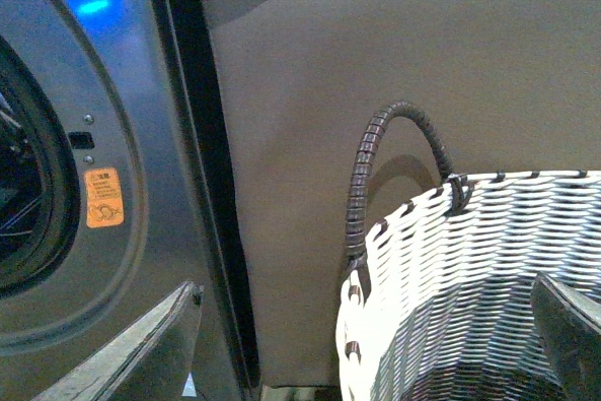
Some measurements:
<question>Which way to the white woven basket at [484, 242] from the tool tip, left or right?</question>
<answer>right</answer>
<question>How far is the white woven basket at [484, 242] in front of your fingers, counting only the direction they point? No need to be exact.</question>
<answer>approximately 9 inches</answer>
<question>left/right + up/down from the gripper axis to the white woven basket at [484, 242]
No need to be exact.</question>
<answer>right: 6 inches, down: 6 inches</answer>
